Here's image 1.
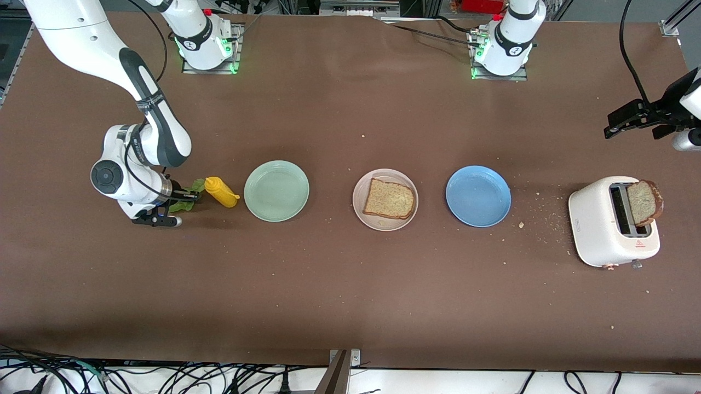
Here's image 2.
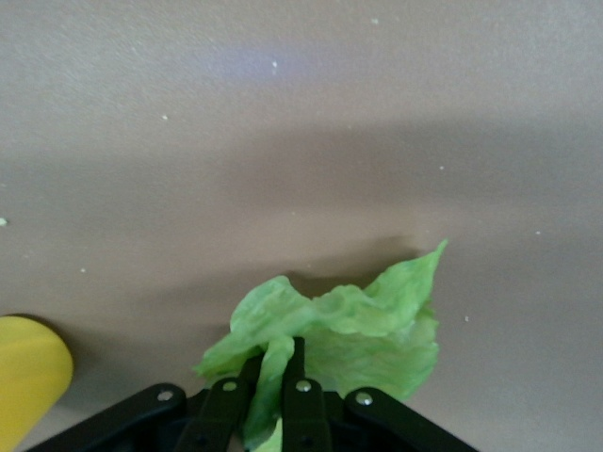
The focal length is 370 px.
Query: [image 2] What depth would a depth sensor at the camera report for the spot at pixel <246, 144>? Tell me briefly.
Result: 136mm from the camera.
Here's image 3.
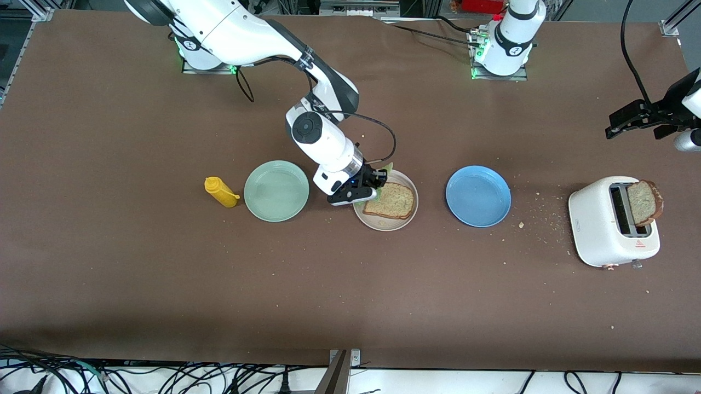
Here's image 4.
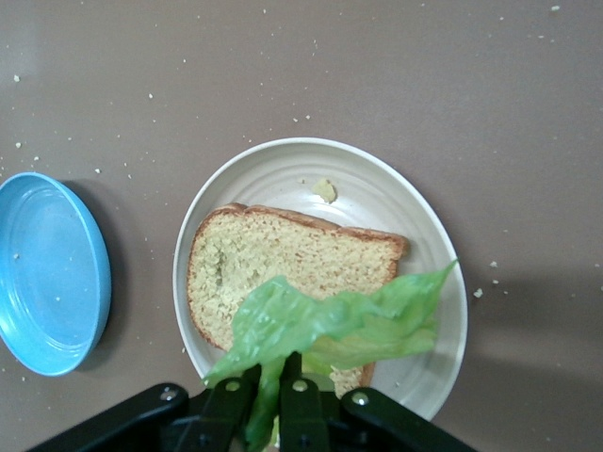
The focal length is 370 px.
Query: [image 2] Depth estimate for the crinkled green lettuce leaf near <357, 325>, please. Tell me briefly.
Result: The crinkled green lettuce leaf near <357, 325> sits about 143mm away.
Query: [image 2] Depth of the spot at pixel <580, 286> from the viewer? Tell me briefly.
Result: 153mm.
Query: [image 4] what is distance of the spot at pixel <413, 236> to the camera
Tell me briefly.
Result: I'd say 207mm.
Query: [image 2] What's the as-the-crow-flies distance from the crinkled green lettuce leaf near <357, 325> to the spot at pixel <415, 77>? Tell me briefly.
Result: About 95mm, straight-line.
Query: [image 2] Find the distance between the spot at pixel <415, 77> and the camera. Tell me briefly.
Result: 129mm or so.
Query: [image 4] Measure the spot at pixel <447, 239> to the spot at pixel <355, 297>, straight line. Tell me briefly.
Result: Estimated: 63mm.
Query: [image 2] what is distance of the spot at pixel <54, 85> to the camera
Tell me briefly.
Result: About 131mm from the camera.
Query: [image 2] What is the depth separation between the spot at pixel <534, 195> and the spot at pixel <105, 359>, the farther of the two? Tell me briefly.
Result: Estimated 26mm.
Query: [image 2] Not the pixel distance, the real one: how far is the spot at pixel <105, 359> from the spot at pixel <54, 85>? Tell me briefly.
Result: That's roughly 118mm.
